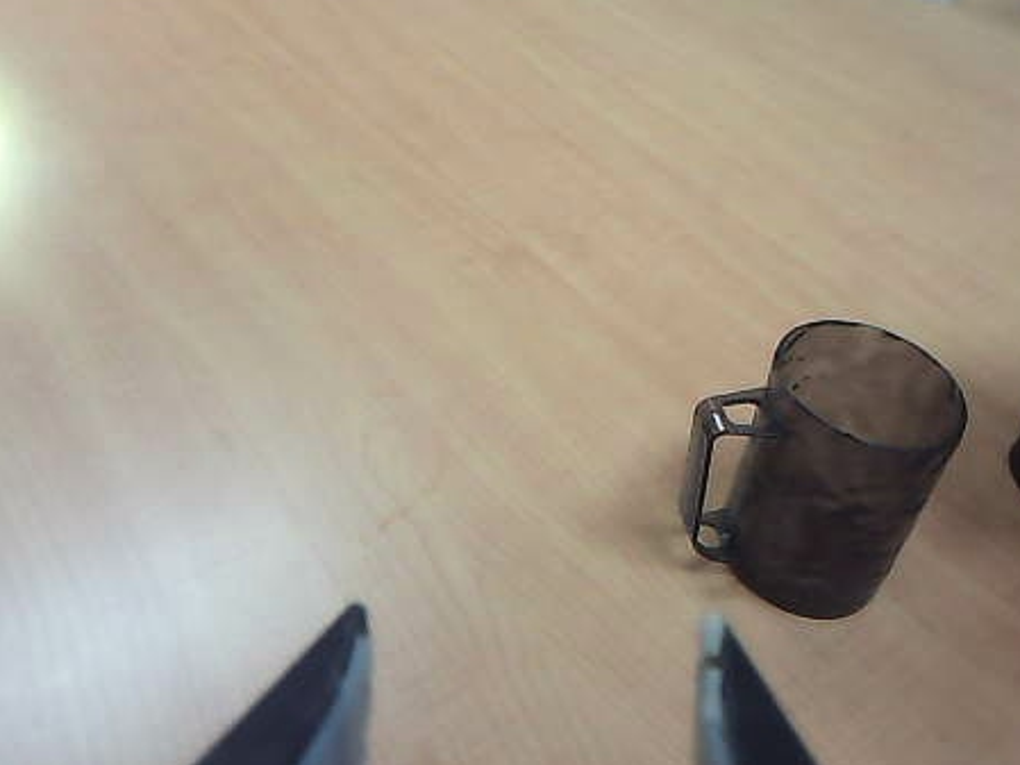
need width of the cup
I need it in centimeters. Tell me briefly.
=> 9.1cm or so.
